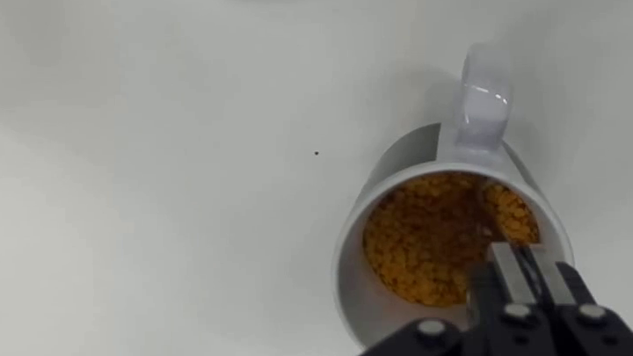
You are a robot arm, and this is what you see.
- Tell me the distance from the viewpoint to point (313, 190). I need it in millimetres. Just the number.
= 319
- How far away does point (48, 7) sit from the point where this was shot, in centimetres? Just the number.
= 32.3
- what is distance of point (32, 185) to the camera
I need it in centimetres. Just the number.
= 35.0
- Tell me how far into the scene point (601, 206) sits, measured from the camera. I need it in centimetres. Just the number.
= 28.9
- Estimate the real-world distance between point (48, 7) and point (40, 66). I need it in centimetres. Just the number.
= 3.0
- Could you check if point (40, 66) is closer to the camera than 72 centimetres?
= yes
